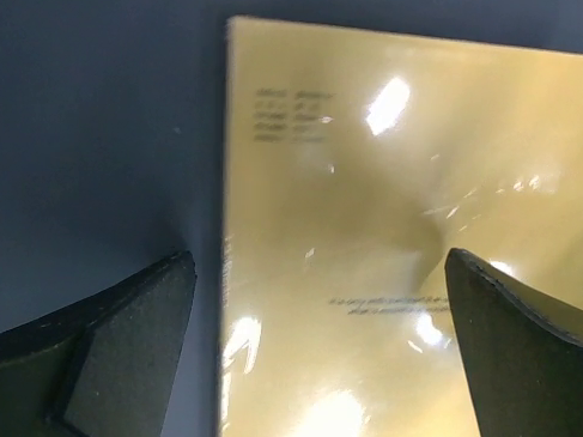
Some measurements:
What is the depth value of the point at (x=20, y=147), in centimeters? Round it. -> Around 12 centimeters.
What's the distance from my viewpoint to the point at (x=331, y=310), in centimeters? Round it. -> Somewhere near 16 centimeters.
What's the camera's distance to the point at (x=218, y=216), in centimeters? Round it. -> 15 centimeters.
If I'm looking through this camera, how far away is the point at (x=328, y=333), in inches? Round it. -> Its depth is about 6 inches.
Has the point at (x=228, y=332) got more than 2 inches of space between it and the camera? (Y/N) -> Y
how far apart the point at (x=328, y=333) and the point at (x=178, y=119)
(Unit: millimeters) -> I'd say 85 millimeters.
